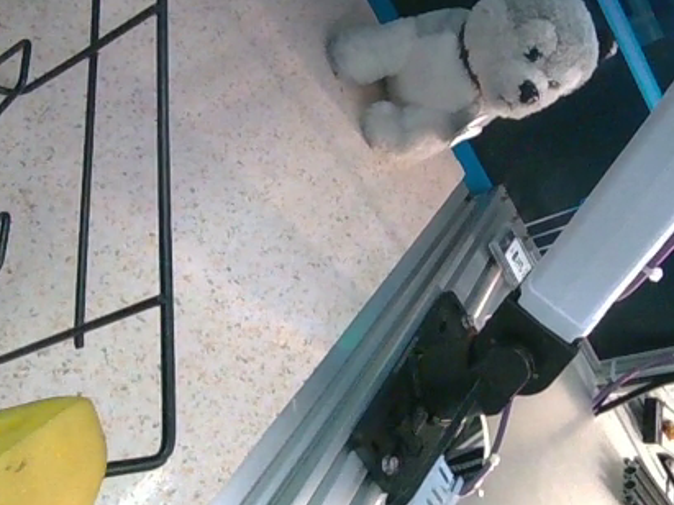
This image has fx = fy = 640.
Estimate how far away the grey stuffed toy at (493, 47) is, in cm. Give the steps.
True span ~ 19.6 cm
Opposite edges: (385, 90), (588, 10)
Apparent span = sqrt((588 - 385)**2 + (90 - 10)**2) = 218 px
Distance = focal length * true span / apparent span = 640 * 19.6 / 218 = 57.5 cm
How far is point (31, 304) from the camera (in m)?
0.321
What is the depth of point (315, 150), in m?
0.536
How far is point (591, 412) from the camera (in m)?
0.791
